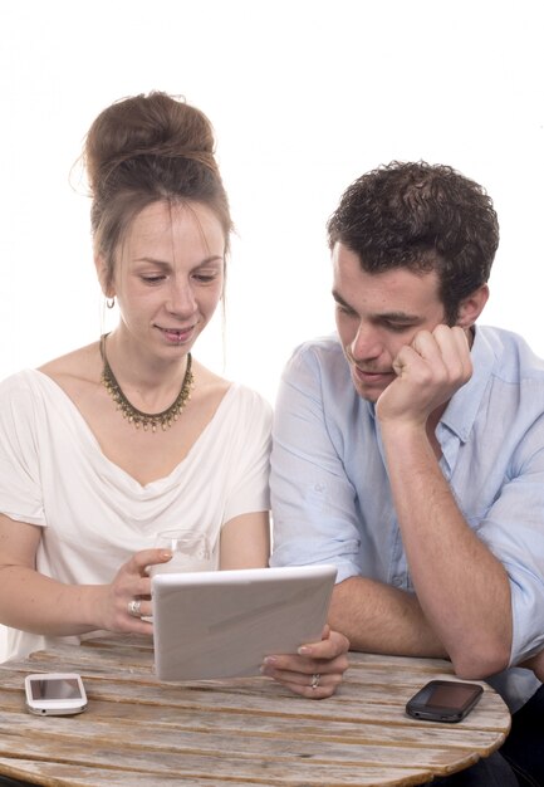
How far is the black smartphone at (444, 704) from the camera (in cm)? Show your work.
Edge pixels: (409, 699), (477, 704)
Actual size across the line of sight ~ 8.0 cm
Size in the image = sqrt((477 - 409)**2 + (704 - 699)**2) = 68 px
Focal length ~ 1810 px
Distance from the camera = focal length * actual size / size in the image = 1810 * 8.0 / 68 = 212.9 cm
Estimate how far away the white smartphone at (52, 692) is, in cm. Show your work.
Edge pixels: (25, 694), (86, 694)
Actual size across the line of sight ~ 7.2 cm
Size in the image = 86 - 25 = 61 px
Distance from the camera = focal length * actual size / size in the image = 1810 * 7.2 / 61 = 213.6 cm
